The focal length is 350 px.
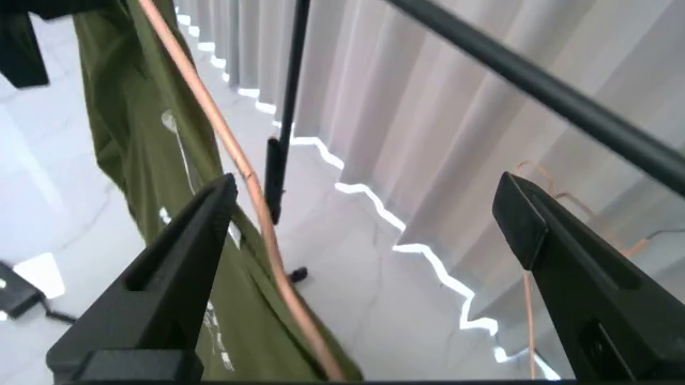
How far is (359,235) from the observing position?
1.466 metres

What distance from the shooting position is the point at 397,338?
1208 mm

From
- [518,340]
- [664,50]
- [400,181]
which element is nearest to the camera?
[664,50]

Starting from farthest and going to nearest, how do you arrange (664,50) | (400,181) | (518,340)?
(400,181) → (518,340) → (664,50)

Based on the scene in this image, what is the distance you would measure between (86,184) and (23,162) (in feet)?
0.893

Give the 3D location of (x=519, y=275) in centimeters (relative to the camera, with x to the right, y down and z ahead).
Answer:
(58.3, 27.5, 111.9)

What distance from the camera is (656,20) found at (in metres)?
0.636

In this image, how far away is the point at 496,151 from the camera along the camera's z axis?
106.4cm

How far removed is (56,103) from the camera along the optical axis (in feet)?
5.262

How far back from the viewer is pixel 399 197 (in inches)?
58.09

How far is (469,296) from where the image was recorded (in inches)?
53.40

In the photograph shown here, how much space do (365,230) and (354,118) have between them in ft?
1.575

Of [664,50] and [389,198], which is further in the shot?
[389,198]

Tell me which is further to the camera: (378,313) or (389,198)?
(389,198)

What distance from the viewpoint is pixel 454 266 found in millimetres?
1344

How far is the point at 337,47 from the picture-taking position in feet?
4.653

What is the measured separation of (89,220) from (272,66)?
1037mm

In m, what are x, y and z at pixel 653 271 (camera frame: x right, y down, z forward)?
(0.737, 0.190, 0.803)

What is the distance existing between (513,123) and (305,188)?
35.33 inches

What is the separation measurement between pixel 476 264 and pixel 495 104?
1.946 ft

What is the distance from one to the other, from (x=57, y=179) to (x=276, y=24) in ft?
3.637

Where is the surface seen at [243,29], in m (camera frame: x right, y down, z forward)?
(-0.485, -0.809, 1.721)
